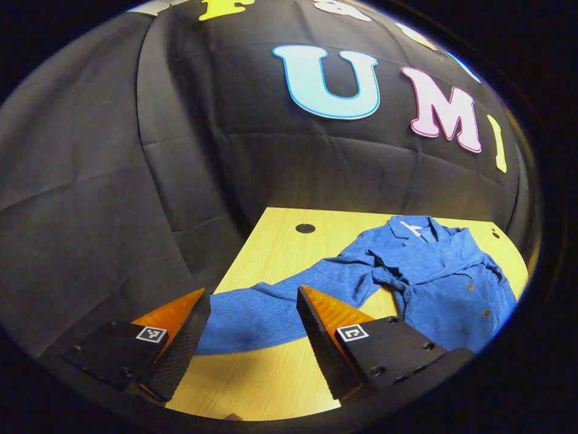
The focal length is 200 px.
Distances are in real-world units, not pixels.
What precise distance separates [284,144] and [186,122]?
34.1cm

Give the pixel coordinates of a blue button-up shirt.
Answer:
(445, 289)

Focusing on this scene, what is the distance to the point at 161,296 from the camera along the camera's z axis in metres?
0.53

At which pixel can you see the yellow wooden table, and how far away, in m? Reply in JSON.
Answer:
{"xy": [264, 248], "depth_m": 0.455}

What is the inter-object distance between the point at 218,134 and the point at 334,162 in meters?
0.39

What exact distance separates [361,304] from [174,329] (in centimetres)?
30.2

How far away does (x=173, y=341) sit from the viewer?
0.06m

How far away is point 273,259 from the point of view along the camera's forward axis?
1.360ft

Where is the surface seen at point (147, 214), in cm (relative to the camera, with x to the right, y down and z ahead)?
(-44.5, -1.3, 49.0)

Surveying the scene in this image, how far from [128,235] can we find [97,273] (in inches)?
6.60

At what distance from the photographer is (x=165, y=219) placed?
0.57 meters

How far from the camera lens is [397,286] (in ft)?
0.99

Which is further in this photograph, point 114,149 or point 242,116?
point 242,116

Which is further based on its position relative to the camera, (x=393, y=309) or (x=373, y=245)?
(x=373, y=245)

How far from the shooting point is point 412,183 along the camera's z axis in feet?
1.82

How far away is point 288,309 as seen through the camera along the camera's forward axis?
28.2 cm

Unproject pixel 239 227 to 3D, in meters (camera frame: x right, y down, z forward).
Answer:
(-0.203, 0.050, 0.781)

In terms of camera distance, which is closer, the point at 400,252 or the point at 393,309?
the point at 393,309

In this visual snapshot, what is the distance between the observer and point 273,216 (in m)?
0.61
